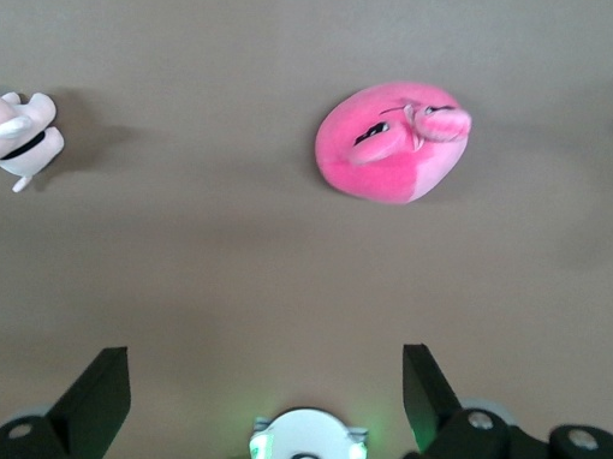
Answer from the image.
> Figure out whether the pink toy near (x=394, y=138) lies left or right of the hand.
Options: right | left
right
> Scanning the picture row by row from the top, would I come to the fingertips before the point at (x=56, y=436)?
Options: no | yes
yes
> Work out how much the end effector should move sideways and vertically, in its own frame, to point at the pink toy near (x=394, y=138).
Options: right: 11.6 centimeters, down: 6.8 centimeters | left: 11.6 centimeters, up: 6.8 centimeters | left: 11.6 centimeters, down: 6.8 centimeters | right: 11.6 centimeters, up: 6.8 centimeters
right: 11.6 centimeters, up: 6.8 centimeters
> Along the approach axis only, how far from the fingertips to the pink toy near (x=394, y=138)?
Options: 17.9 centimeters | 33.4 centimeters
33.4 centimeters
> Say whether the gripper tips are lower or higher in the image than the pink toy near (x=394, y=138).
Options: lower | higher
lower
